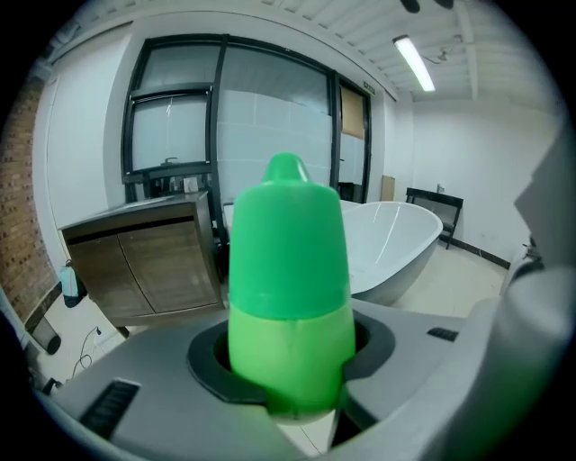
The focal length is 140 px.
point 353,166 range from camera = 2.0 m.
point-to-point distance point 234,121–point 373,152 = 2.3 m.
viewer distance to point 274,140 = 1.4 m.
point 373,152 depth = 2.0 m.
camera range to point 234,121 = 1.1 m.
